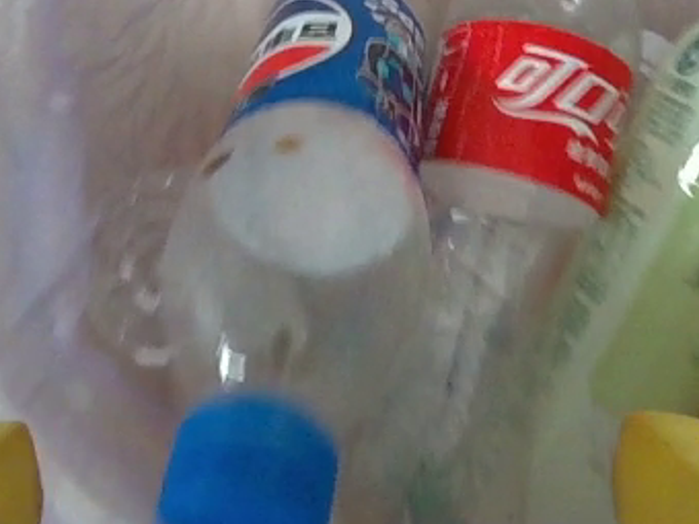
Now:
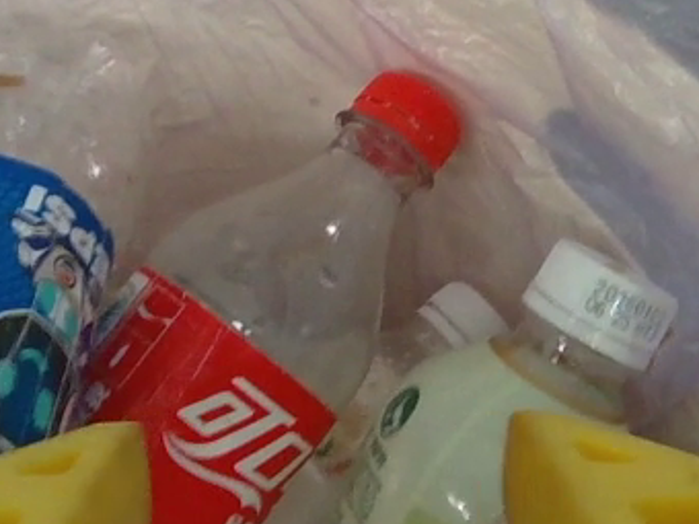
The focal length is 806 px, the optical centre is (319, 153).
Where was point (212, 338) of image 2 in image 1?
[483, 45]
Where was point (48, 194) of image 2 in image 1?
moved
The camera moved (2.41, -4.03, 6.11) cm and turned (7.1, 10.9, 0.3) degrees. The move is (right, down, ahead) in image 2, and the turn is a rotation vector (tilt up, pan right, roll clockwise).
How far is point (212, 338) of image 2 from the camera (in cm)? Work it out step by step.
Same point in image 1: (483, 45)
Lens distortion: small
Corrected for the turn = (483, 45) rotated by (-7.1, -10.9, -0.3) degrees = (326, 147)
Disparity in y = 147 - 338 = -191 px
Pixels from centre = 147 - 153 = -6 px
Depth = (focal length * move down - pixels from centre * move ahead) / disparity = (806 * (-4.03) - (-6) * 6.11) / (-191) = (-3248.18 - (-36.66)) / (-191) = -3211.52 / (-191) = 16.8 cm
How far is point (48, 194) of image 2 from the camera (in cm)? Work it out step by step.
Same point in image 1: it moved, so can't triangulate
Estimated depth ≈ 15.7 cm
